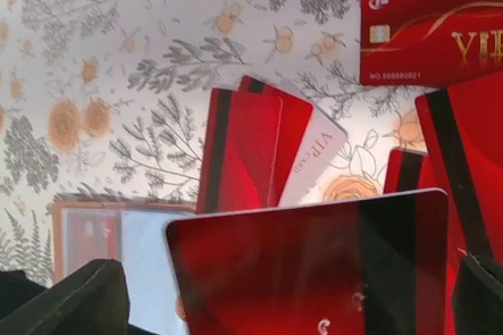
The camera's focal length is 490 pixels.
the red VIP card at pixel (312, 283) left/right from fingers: Right 0.3 centimeters
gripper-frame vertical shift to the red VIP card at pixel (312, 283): Up 0.2 centimeters
